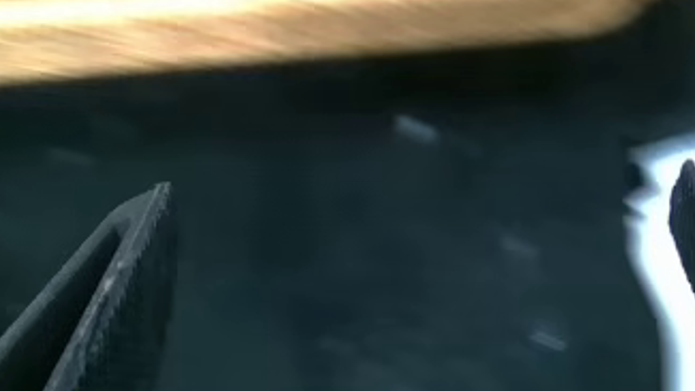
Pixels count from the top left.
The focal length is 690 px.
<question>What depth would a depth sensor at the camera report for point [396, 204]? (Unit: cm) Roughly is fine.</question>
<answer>Its depth is about 24 cm.</answer>
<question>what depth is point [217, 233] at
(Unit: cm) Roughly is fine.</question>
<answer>24 cm from the camera.</answer>
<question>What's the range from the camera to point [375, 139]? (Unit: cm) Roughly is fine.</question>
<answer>Estimated at 24 cm.</answer>
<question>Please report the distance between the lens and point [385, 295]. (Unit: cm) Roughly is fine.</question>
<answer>I'd say 24 cm.</answer>
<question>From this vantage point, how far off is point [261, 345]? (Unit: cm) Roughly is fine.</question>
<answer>24 cm from the camera.</answer>
